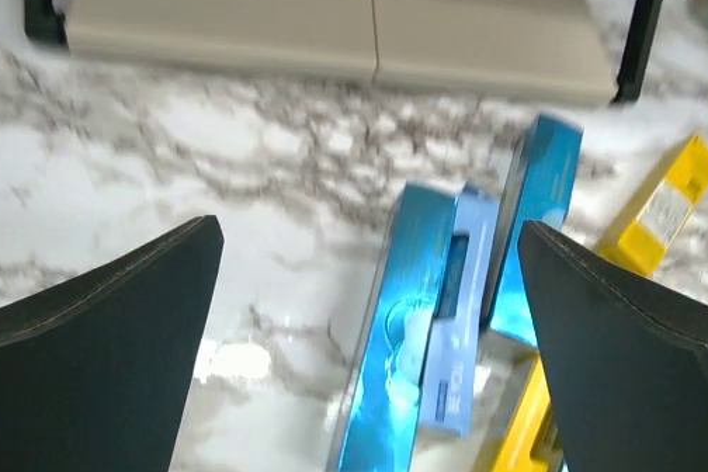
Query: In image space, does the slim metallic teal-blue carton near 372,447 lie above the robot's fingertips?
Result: no
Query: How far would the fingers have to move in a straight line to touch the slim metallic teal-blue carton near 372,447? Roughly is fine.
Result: ~8 inches
